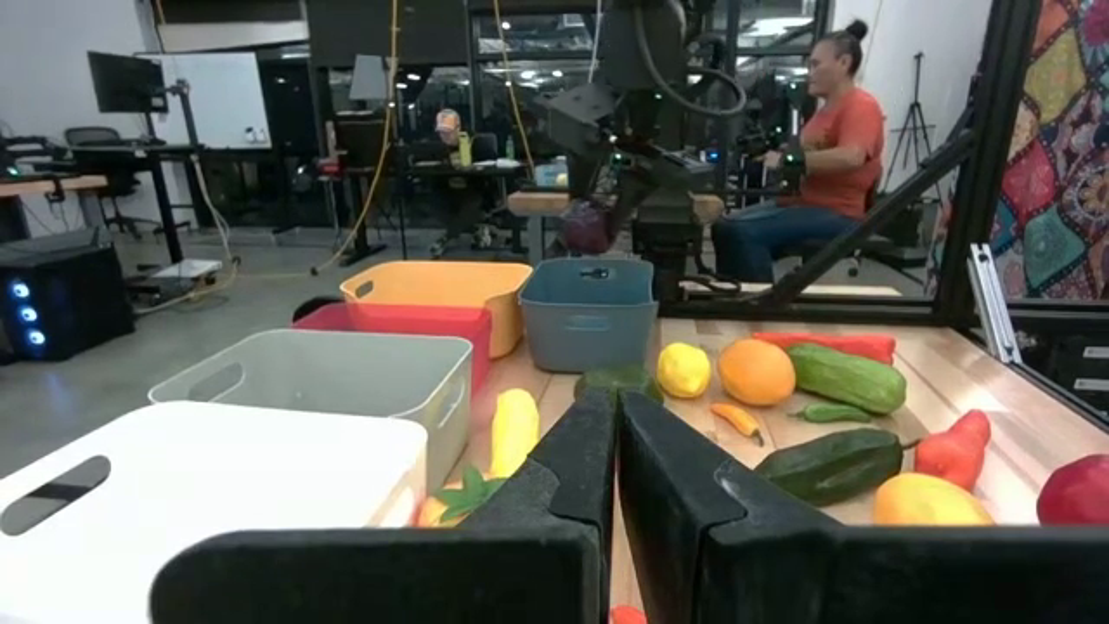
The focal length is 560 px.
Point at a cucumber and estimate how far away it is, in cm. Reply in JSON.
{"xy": [844, 378], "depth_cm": 49.8}
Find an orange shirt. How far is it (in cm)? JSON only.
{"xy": [837, 193], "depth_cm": 226.8}
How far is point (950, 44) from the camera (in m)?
3.590
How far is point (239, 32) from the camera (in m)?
4.254
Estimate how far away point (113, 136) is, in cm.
386.7
